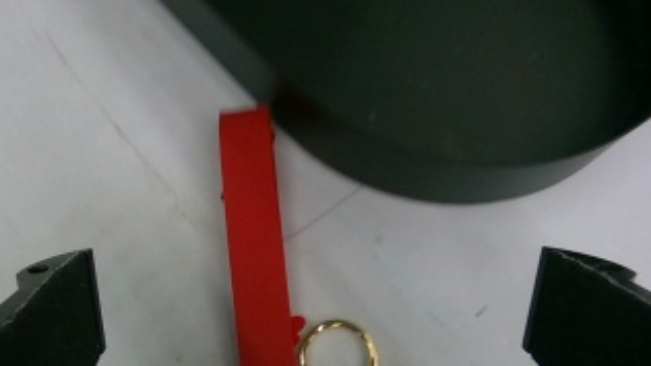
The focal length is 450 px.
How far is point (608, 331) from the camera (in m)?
0.074
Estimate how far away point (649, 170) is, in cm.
14.7
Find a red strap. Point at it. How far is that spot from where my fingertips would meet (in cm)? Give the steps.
Where the fingertips would meet: at (299, 273), depth: about 11.2 cm
Red strap: at (263, 315), depth: about 12.1 cm
Forward = object depth - fingertip depth = 12.1 - 11.2 = 0.9 cm
Right of the fingertips: about -0.9 cm
Down from the fingertips: about 1.2 cm
Total distance = sqrt(forward^2 + right^2 + down^2) = sqrt(0.9^2 + (-0.9)^2 + 1.2^2) = 1.7 cm
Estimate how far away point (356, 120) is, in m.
0.153
